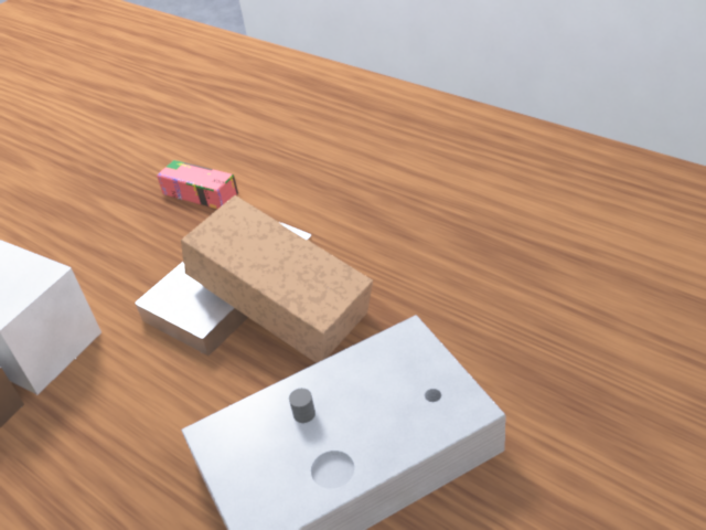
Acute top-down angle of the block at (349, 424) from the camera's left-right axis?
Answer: 29°
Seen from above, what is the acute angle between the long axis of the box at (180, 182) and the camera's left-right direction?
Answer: 28°
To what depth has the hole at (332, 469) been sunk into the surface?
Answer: 0.4 cm
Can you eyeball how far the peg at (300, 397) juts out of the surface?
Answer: 1.4 cm
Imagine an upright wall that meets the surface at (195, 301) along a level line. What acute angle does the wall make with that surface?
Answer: 90°
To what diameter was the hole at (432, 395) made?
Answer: 0.9 cm
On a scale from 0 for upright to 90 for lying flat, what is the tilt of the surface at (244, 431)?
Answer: 90°
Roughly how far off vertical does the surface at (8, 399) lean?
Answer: 0°
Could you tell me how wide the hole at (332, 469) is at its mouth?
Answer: 2.1 cm
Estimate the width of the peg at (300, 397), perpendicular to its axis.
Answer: 1.2 cm
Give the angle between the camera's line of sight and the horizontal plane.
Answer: 42°
